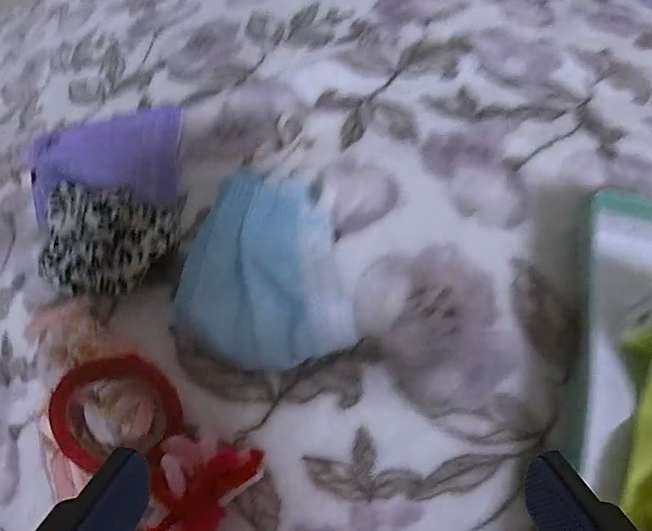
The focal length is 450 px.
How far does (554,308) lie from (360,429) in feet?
0.329

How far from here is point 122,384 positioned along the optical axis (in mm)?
176

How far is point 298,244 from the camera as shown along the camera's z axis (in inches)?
7.51

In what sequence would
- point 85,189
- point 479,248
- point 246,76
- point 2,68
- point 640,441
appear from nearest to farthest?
point 640,441, point 479,248, point 85,189, point 246,76, point 2,68

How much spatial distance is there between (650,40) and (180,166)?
1.160ft

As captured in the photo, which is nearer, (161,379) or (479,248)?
(161,379)

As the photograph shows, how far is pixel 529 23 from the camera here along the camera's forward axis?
266mm

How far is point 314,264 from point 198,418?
0.084 m

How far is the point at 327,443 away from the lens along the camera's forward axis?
6.77 inches

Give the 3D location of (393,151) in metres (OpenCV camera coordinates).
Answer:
(0.035, -0.060, 0.228)

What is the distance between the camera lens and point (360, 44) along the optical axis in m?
0.271

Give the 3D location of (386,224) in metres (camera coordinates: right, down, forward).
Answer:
(0.028, -0.019, 0.211)

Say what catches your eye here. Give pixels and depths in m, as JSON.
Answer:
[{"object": "red yarn", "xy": [200, 499], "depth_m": 0.148}, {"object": "green-rimmed white box", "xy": [619, 256], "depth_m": 0.182}]

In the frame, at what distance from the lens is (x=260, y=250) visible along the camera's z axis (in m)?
0.182

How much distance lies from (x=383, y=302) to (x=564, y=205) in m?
0.105

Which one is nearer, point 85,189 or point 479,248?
point 479,248

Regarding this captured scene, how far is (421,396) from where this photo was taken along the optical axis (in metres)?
0.174

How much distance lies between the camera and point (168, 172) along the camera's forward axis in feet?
0.779
